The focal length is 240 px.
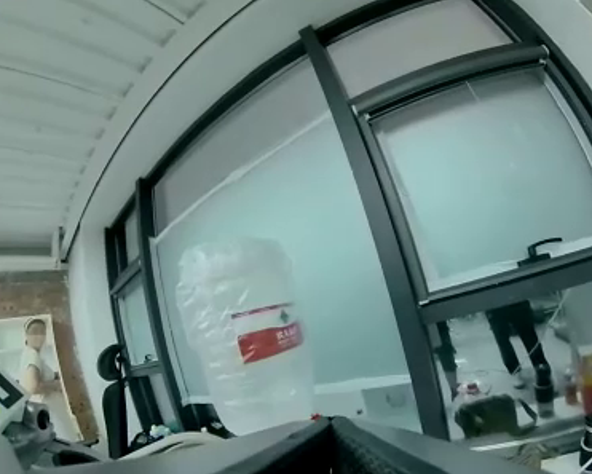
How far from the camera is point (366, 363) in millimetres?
838

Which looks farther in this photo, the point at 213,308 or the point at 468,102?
the point at 468,102

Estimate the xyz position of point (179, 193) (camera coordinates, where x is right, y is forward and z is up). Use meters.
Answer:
(-0.836, 1.738, 0.331)

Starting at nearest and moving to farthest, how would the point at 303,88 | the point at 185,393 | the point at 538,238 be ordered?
the point at 538,238
the point at 303,88
the point at 185,393

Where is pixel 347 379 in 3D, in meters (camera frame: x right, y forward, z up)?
(0.206, 0.873, -0.589)

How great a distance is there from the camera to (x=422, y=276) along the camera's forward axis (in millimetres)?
744

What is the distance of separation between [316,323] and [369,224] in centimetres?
47.3

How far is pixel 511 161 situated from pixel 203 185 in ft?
5.274

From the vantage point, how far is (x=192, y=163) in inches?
66.78

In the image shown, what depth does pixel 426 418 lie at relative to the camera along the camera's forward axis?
23.31 inches

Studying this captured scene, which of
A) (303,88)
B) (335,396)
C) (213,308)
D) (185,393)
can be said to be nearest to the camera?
(213,308)

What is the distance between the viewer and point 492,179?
27.78 inches

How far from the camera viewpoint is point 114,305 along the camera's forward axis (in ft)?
6.998

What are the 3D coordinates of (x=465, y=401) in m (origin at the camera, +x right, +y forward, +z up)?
(0.705, 0.696, -0.659)

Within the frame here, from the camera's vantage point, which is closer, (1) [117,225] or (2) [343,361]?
(2) [343,361]

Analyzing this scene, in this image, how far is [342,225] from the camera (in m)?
0.980

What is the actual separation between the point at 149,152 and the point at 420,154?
6.139 feet

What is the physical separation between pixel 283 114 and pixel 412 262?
3.339 ft

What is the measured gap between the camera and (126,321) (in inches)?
81.68

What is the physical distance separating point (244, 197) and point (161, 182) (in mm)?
1050

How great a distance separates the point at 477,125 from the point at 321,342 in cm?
108.3

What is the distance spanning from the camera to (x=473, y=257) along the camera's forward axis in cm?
69.7

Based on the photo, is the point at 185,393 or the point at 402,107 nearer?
the point at 402,107
